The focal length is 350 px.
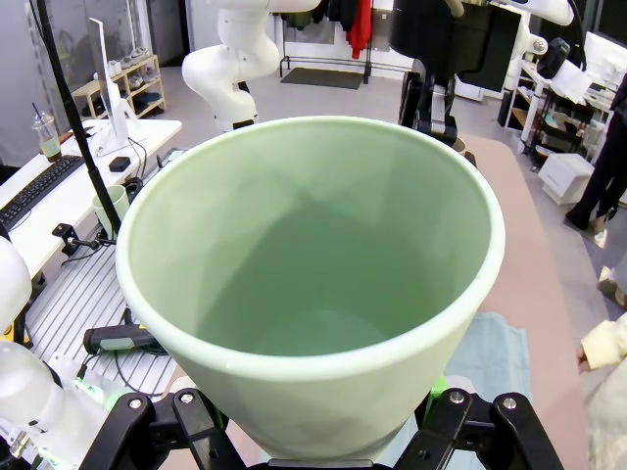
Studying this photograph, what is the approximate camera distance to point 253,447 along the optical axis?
0.37 metres

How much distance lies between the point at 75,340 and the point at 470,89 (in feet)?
13.94

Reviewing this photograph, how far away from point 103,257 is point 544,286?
0.98 m

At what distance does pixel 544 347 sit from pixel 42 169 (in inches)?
59.38

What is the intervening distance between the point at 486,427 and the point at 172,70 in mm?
5588

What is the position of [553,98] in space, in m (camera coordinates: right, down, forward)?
(1.894, -1.148, 2.180)

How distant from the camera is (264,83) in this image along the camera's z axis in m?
3.80

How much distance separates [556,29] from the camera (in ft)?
8.16

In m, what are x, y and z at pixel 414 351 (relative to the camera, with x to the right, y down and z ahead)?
(0.016, 0.017, 0.051)

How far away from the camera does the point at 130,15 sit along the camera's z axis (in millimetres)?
2718

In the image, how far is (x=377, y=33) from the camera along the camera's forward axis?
3.64 meters

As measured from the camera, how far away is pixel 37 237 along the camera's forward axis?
2.467ft

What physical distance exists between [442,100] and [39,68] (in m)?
3.25

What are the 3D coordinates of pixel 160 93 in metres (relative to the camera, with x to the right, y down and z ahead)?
(-1.621, -1.588, 3.276)

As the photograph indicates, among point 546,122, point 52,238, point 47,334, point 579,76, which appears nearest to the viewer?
point 579,76

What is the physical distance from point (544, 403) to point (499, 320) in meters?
0.15

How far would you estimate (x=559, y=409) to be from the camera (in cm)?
38.0

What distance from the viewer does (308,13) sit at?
137.84 inches

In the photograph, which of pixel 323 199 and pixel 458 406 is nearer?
pixel 458 406

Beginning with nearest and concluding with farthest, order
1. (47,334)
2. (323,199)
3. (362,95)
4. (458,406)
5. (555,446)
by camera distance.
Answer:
(458,406) → (323,199) → (555,446) → (47,334) → (362,95)

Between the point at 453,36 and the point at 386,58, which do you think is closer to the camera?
the point at 453,36

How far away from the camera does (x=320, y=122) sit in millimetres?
110

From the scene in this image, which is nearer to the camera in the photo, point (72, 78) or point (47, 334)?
point (47, 334)
